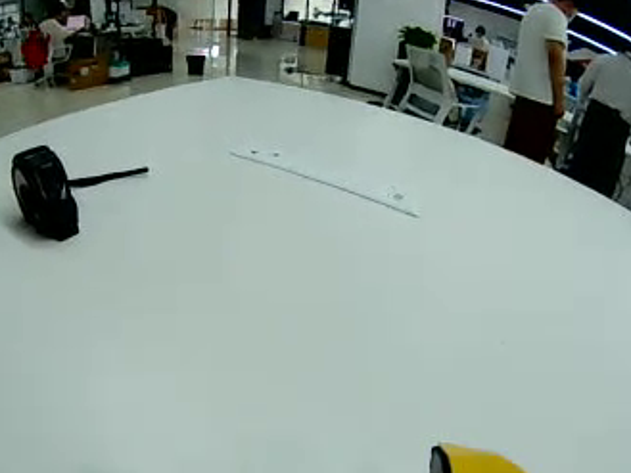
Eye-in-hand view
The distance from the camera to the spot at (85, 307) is 286 mm.
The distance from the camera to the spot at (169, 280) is 334 mm.
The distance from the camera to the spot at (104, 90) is 3837 mm.
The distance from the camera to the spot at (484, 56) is 4828 mm.
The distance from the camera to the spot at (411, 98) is 2949 mm.
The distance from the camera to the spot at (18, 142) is 582 mm.
